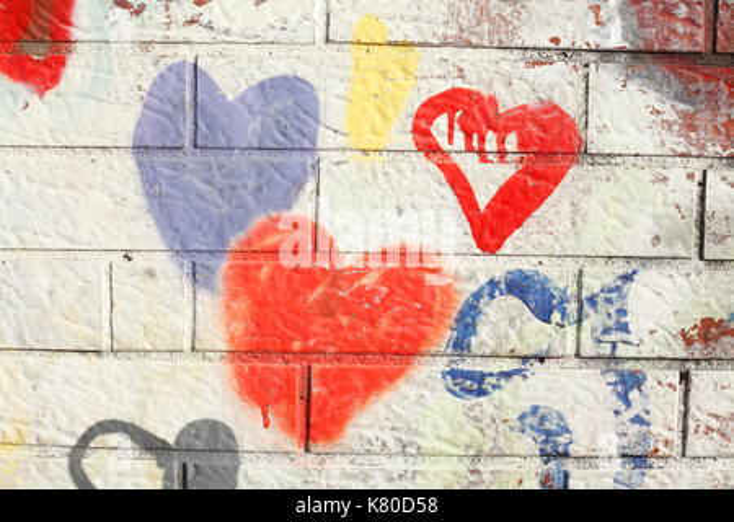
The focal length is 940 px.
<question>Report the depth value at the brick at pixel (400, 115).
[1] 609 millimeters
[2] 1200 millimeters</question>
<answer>1</answer>
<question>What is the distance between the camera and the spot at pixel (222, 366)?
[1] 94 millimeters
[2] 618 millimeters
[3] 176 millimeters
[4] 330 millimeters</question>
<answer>2</answer>
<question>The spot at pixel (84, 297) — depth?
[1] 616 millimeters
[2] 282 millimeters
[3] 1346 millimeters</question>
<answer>1</answer>
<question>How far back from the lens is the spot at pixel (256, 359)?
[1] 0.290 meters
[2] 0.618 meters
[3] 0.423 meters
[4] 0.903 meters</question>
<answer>2</answer>
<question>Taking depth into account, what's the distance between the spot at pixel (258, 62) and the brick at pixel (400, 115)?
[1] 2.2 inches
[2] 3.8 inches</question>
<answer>2</answer>
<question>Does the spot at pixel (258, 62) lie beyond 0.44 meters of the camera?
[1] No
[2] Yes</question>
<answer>2</answer>
